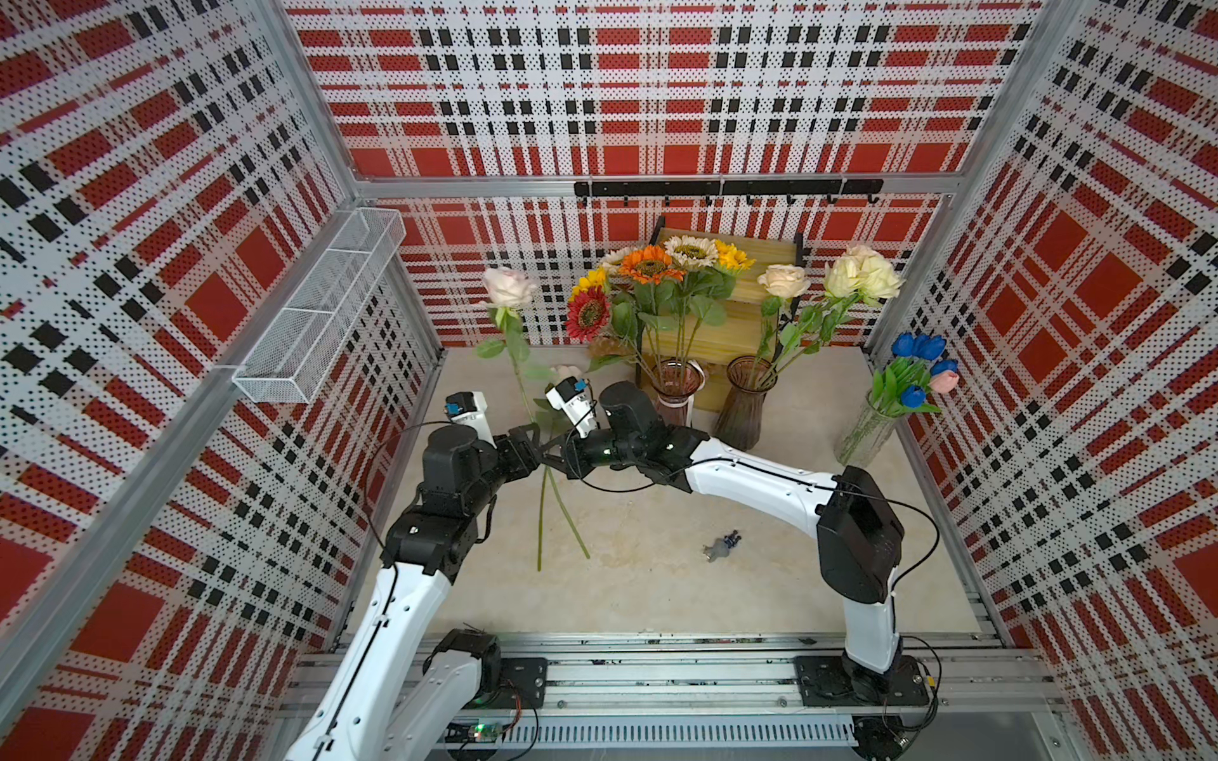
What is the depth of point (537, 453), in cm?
68.4
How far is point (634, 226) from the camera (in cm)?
101.6
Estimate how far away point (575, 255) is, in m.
1.08
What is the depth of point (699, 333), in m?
0.88
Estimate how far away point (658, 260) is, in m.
0.77
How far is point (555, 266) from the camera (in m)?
1.10
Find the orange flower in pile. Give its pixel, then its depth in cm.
(648, 267), 75.2 cm
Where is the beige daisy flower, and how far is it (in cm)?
(696, 255), 74.9 cm
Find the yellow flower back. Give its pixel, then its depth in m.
(597, 276), 0.754 m
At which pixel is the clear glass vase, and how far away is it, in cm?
(875, 429), 89.7 cm
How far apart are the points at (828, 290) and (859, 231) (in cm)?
39.9
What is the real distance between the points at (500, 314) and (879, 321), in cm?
97.9
